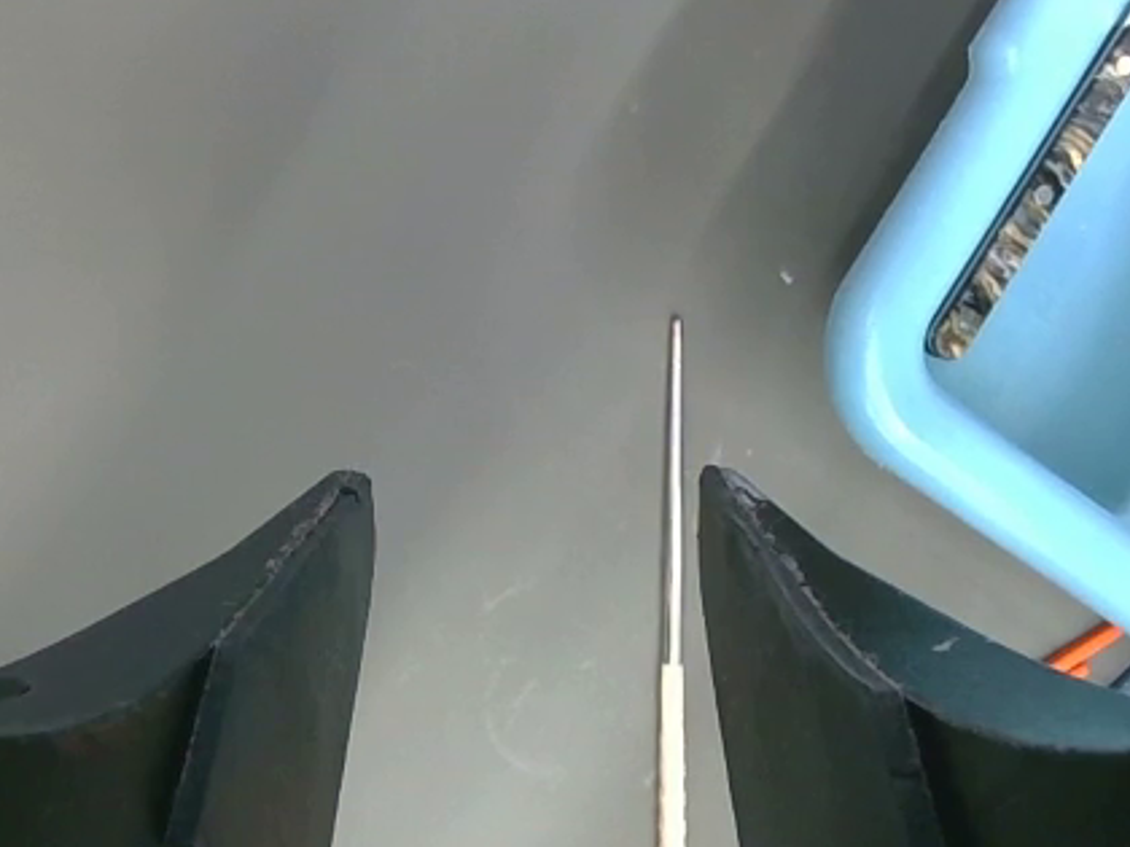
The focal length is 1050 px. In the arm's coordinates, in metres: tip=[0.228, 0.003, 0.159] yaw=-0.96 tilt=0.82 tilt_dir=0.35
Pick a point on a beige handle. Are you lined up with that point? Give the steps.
Beige handle: at (668, 721)
Where the gripper would land if lowered straight down: (399, 384)
Error right in the image ≈ 0.081 m
Error up in the image ≈ -0.107 m
Image right, in the arm's axes = (cos(yaw), sin(yaw)) = (cos(-0.96), sin(-0.96)) = (0.574, -0.819)
Image up, in the arm's axes = (-sin(yaw), cos(yaw)) = (0.819, 0.574)
Move = error right × image right + error up × image up = 0.081 × (0.574, -0.819) + (-0.107) × (0.819, 0.574) = (-0.041, -0.128) m
New position = tip + move = (0.228, 0.003) + (-0.041, -0.128) = (0.187, -0.125) m
Length of the move = √((-0.041)² + (-0.128)²) = 0.134 m
Lined up (within 0.02 m)? 0.134 ≥ 0.02, so no
